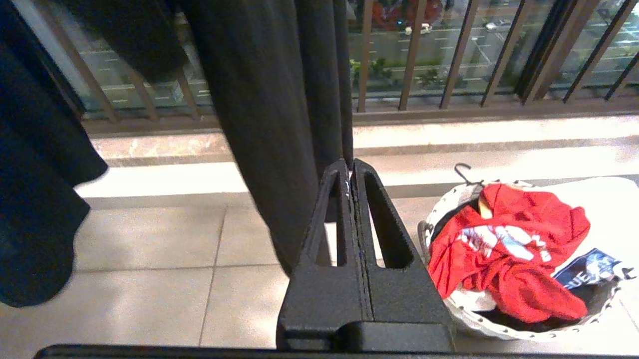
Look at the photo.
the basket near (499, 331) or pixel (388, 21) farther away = pixel (388, 21)
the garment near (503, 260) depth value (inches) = 24.2
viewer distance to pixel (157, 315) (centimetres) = 91.6
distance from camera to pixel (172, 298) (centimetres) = 94.5
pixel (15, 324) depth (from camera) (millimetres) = 911
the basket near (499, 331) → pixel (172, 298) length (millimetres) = 840
